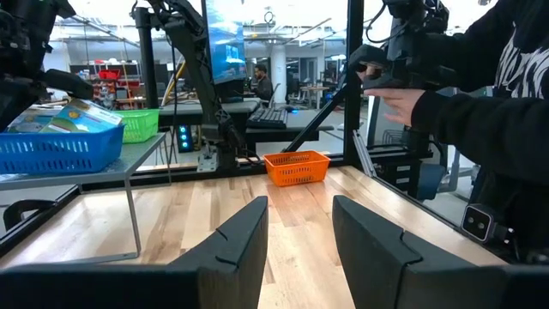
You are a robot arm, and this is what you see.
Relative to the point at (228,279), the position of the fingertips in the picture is higher.
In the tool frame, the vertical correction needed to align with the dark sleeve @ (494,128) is 28 millimetres down.
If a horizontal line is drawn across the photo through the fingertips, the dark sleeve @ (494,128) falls above it.
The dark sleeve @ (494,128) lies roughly 355 millimetres from the fingertips.
